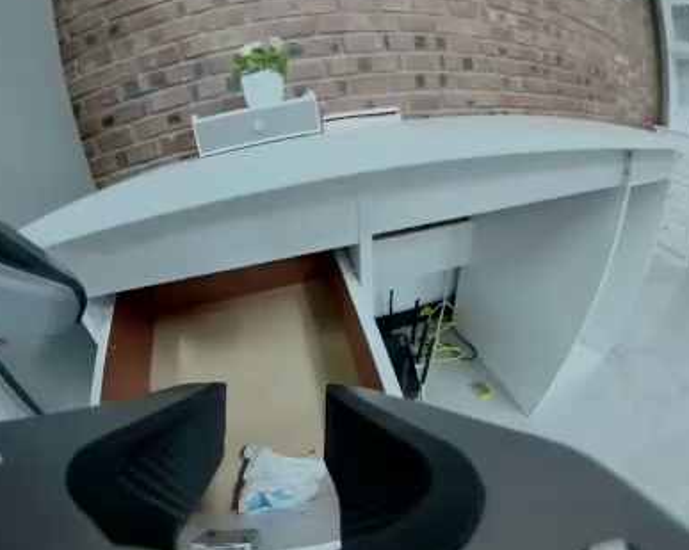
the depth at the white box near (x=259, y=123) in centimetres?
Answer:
44.1 centimetres
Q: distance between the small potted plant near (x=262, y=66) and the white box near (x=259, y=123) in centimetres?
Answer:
12.7 centimetres
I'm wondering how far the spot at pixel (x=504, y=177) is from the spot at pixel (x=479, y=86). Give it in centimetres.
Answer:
80.3 centimetres
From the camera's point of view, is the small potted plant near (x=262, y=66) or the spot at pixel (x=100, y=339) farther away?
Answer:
the small potted plant near (x=262, y=66)
